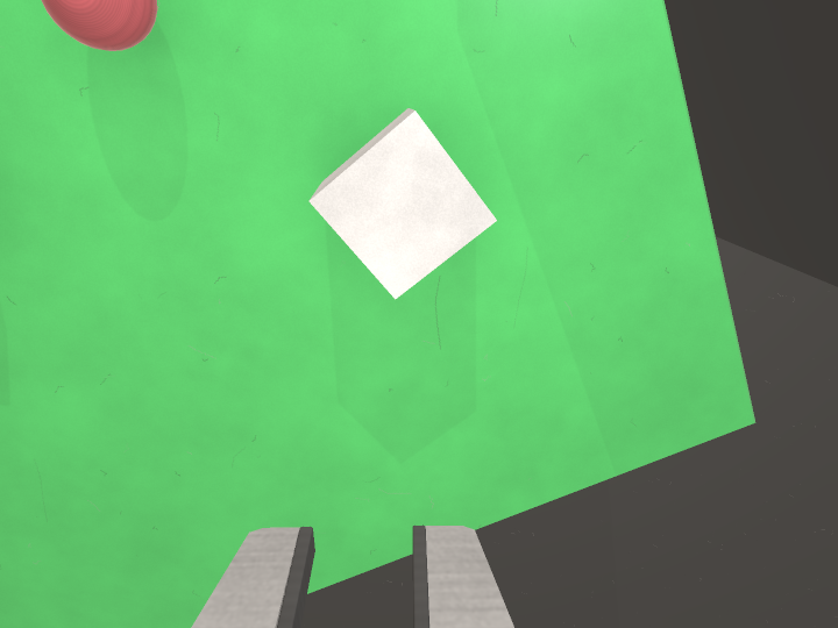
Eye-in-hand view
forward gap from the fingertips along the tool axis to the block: 6.7 inches
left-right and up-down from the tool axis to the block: 0.2 inches to the right and 0.3 inches up
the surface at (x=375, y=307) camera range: 12.0 inches
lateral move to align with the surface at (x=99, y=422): 7.0 inches to the left
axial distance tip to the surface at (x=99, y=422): 8.3 inches
